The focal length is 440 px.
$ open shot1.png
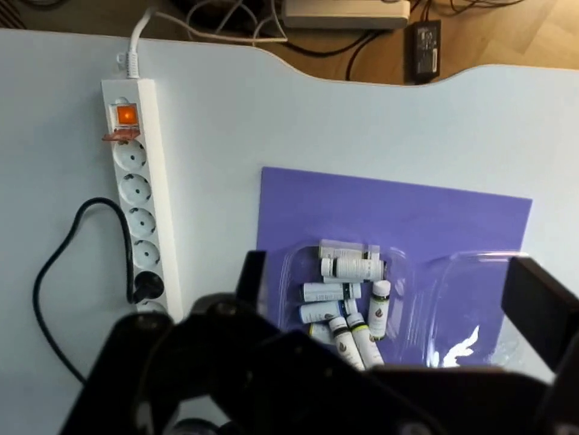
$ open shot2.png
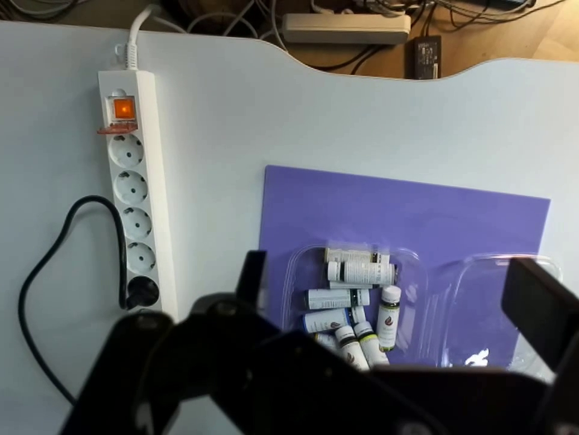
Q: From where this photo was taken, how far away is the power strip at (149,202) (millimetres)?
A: 508
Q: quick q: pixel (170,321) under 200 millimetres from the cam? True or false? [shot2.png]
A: true
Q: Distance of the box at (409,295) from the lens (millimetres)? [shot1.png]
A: 570
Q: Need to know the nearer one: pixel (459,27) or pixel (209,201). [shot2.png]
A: pixel (209,201)
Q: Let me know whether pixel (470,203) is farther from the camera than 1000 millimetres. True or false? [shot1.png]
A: false
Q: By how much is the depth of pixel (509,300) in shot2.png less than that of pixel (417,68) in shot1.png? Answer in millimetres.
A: 1002
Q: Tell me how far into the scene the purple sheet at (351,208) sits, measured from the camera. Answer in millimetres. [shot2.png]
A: 520
